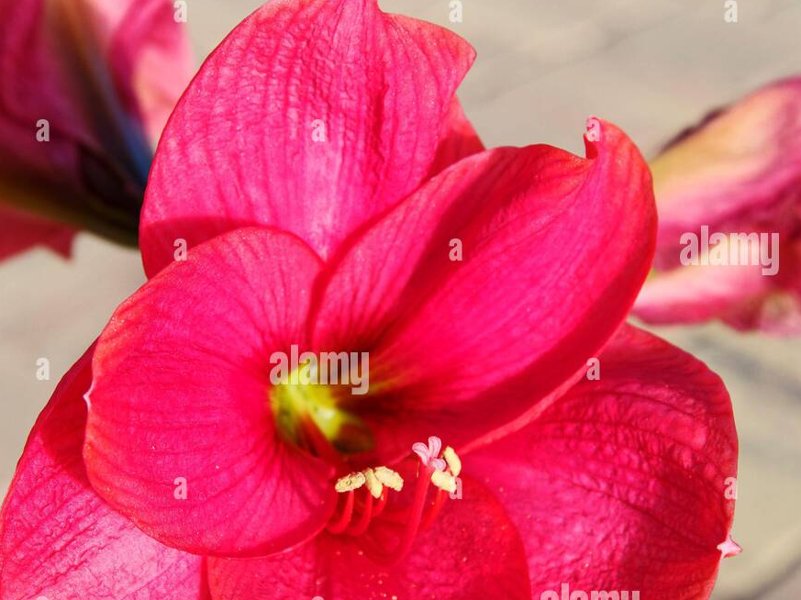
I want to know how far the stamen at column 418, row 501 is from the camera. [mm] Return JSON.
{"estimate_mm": 423}
